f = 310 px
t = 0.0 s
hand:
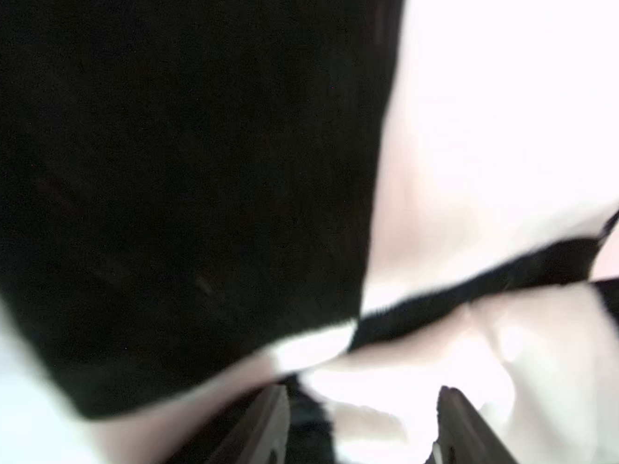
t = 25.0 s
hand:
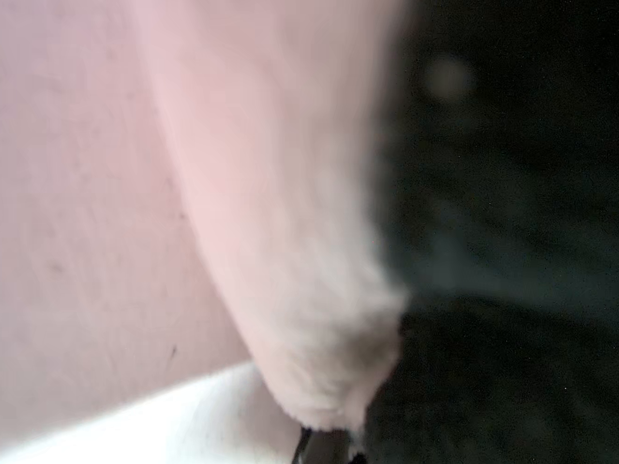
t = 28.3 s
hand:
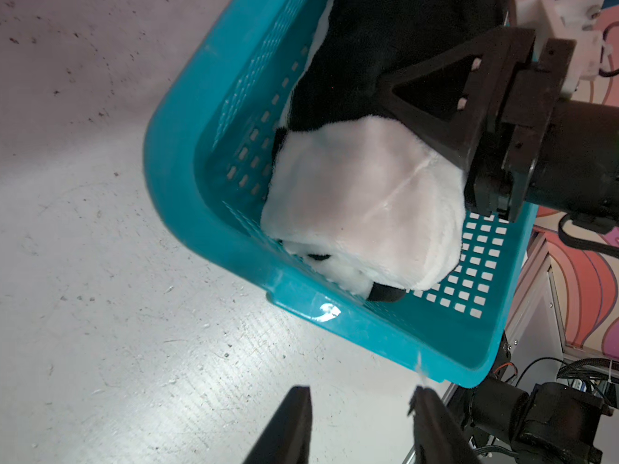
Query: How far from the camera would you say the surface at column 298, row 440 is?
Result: Depth: 8.2 cm.
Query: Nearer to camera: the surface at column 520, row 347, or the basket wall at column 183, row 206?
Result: That's the basket wall at column 183, row 206.
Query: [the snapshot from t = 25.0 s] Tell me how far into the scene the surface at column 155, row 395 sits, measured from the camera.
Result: 8.9 cm from the camera.
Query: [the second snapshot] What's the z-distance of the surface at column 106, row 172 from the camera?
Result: It's 6.3 cm away.
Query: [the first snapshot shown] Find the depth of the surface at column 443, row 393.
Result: Maybe 8.6 cm.
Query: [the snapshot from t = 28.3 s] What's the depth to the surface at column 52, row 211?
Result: It's roughly 17.8 cm from the lens.
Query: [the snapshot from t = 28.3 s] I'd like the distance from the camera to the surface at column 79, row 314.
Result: 18.5 cm from the camera.
